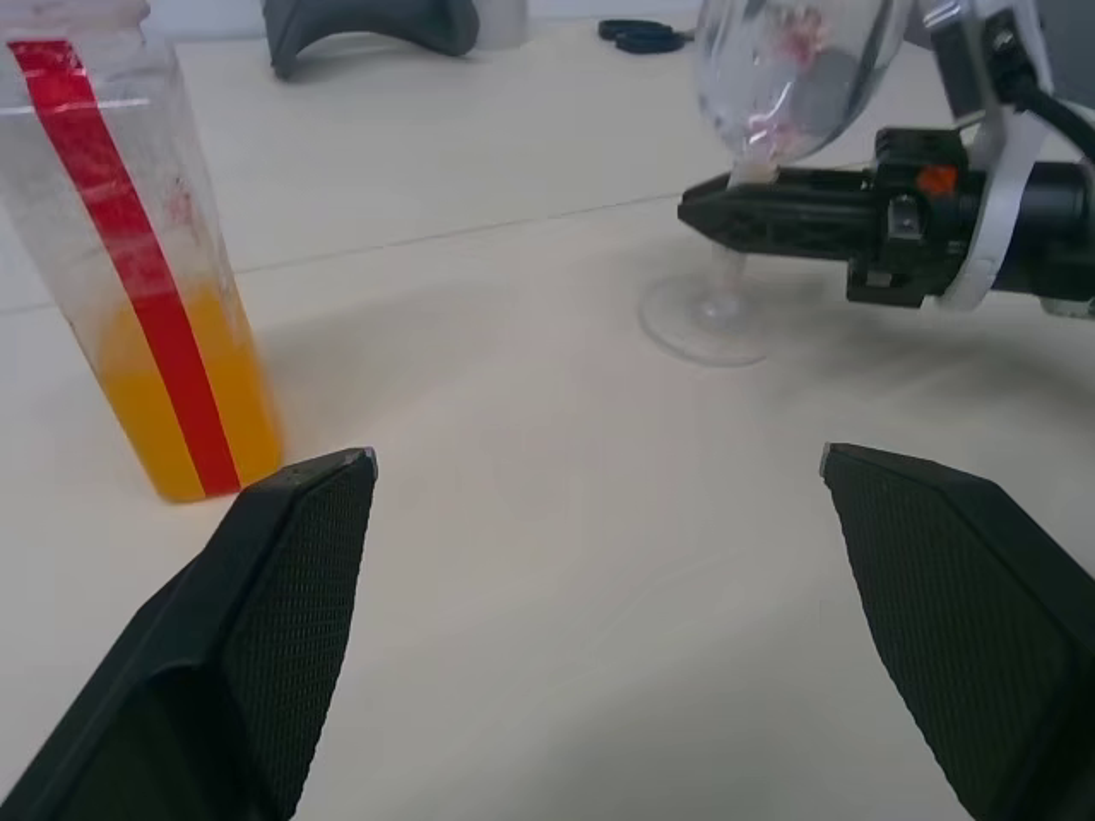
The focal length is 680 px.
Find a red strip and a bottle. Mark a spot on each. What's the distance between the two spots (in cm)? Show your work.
Red strip: at (59, 86), depth: about 14.7 cm
Bottle: at (105, 180), depth: about 15.9 cm
Difference in the image plane: about 1.7 cm
Depth difference = 15.9 - 14.7 = 1.2 cm
Straight-line distance = sqrt(difference in the image plane^2 + depth difference^2) = sqrt(1.7^2 + 1.2^2) = 2.1 cm
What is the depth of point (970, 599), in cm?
7.0
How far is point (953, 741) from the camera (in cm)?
7.2
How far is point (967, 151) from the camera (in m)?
0.239
